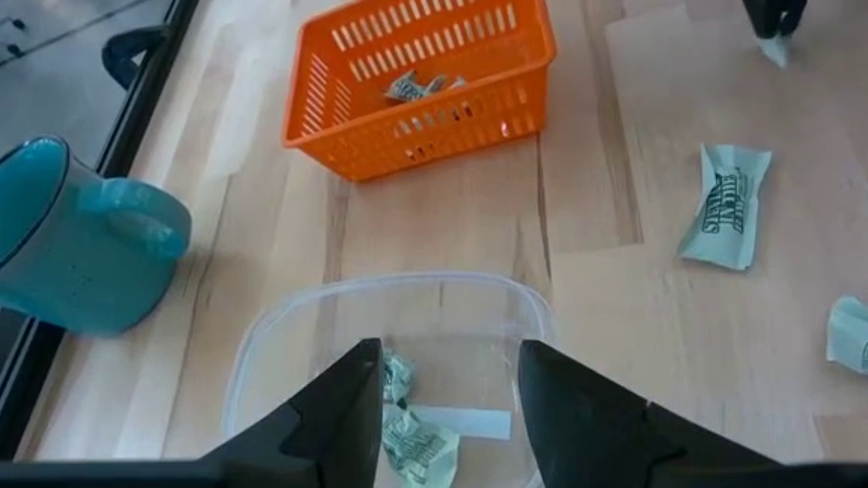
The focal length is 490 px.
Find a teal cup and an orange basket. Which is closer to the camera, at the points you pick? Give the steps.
Teal cup: pixel (51, 234), depth: about 27.0 cm
Orange basket: pixel (427, 76), depth: about 33.4 cm
Compare the depths: 27.0 < 33.4
Closer to the camera: teal cup
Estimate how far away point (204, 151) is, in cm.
40.4
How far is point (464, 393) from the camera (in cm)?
22.8
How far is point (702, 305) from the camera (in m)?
0.204
